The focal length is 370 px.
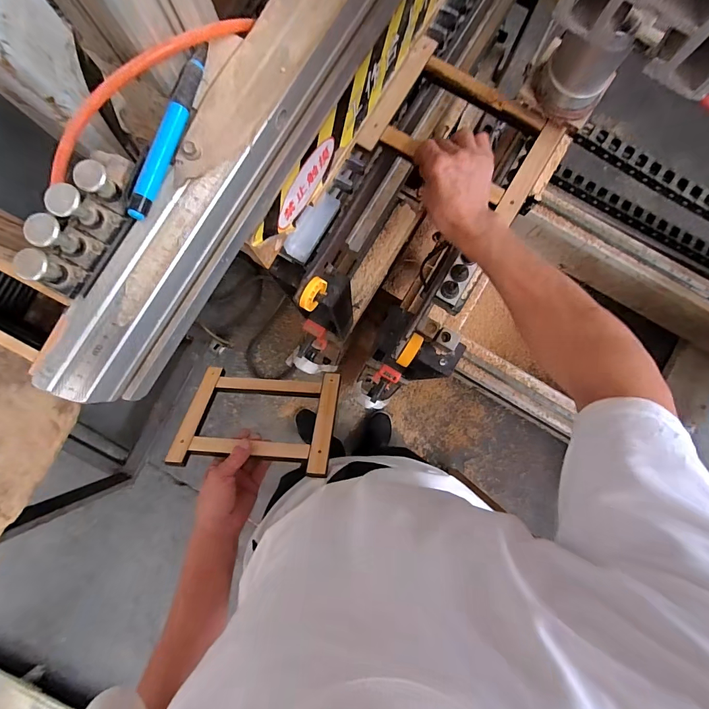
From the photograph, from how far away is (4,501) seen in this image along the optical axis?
0.80 metres

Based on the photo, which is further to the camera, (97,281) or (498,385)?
(498,385)

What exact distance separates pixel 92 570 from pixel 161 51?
2.01m

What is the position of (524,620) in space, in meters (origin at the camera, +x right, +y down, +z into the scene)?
(0.085, 0.133, 0.183)

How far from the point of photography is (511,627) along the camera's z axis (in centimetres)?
18.2

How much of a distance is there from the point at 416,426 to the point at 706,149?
5.869 feet

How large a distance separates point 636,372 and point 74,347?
0.44 meters

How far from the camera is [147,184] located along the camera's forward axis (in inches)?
9.27

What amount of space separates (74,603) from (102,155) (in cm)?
205.9

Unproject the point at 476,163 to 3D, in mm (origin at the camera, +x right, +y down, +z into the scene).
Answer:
(141, -222, 426)

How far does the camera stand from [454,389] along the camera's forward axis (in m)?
1.52

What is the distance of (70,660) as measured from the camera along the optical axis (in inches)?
62.21

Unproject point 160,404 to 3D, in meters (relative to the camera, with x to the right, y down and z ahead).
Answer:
(-0.761, 0.198, 1.440)

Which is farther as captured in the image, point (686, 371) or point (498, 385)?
point (686, 371)

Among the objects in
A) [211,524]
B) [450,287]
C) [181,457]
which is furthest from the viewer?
[450,287]

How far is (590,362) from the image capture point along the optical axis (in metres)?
0.34

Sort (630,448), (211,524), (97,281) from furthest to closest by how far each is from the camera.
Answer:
(211,524) > (630,448) > (97,281)

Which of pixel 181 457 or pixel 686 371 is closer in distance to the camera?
pixel 181 457

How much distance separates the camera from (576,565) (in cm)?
22.5

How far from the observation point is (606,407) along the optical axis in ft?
0.99

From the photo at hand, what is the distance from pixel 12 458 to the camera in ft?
2.67

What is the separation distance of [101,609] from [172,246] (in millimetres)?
2013

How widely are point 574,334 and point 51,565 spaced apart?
214.6 cm
